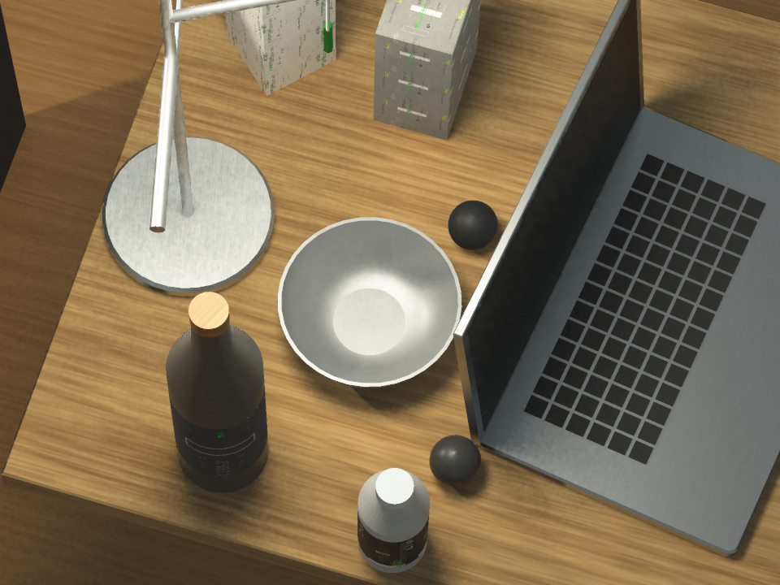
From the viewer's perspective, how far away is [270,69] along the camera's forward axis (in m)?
2.686

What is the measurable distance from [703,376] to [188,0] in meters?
0.570

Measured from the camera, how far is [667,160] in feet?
8.843

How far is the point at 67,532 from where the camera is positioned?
3.303 m

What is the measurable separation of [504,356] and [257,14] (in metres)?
0.354

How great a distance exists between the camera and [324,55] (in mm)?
2721

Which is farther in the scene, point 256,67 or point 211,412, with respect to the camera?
point 256,67

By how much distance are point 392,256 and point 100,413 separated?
28.1cm

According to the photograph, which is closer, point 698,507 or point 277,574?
point 698,507

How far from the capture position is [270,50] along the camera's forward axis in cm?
265.5

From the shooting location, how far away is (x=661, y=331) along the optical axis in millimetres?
2632

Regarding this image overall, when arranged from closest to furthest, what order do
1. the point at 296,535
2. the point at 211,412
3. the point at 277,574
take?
the point at 211,412, the point at 296,535, the point at 277,574

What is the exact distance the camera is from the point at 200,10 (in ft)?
7.636

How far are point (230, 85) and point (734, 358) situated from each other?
502mm

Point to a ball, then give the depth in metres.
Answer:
(455, 461), 2.553 metres

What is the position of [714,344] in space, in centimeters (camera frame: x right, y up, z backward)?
(27.4, -4.4, -262.9)

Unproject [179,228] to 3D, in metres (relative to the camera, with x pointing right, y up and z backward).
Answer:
(-0.180, 0.054, -2.662)

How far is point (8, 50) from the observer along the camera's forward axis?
3.315m

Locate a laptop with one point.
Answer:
[634, 312]
